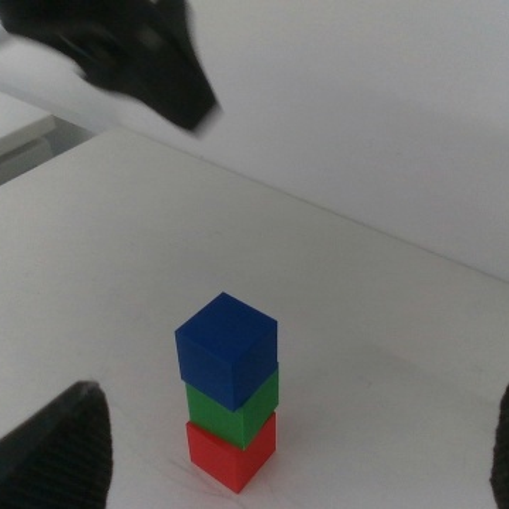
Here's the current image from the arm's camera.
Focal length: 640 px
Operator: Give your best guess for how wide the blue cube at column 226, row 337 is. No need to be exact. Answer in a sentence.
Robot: A gripper closing on the blue cube at column 226, row 337 needs an opening of about 7 cm.
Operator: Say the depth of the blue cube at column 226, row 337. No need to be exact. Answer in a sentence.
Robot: From the lens, the blue cube at column 226, row 337 is about 42 cm away.
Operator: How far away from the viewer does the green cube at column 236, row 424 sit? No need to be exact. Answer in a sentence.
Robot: Looking through the camera, the green cube at column 236, row 424 is about 45 cm away.
